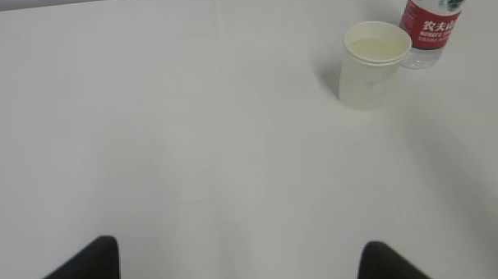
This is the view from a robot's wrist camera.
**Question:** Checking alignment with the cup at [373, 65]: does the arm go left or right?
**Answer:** Right.

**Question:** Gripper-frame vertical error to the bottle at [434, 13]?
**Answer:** Up 0.053 m.

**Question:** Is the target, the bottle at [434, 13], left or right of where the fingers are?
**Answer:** Right.

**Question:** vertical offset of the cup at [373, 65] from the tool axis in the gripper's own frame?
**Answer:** Up 0.007 m.

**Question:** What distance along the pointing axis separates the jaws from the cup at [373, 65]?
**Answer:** 0.316 m.

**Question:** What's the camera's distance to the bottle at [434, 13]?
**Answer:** 0.451 m.

